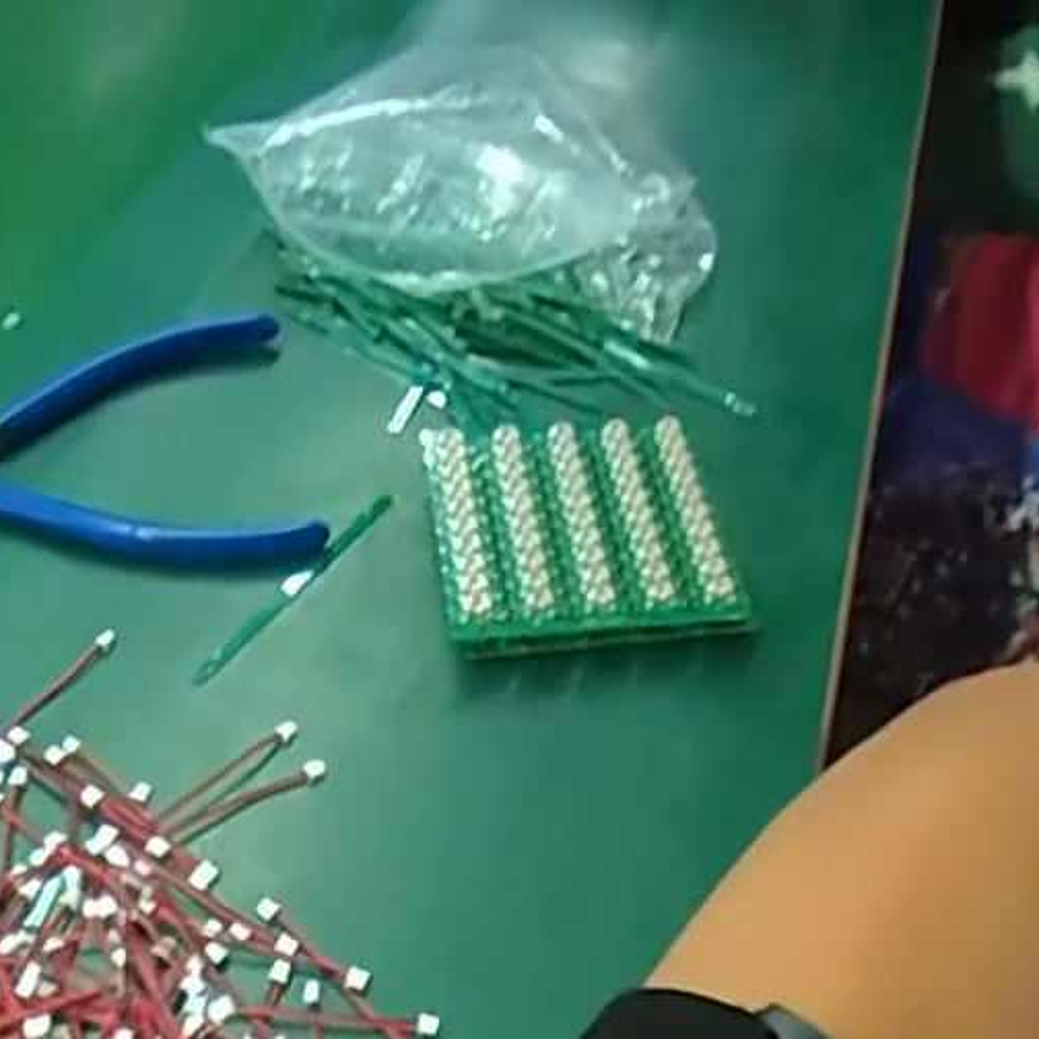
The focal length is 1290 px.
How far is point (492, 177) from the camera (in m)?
0.461
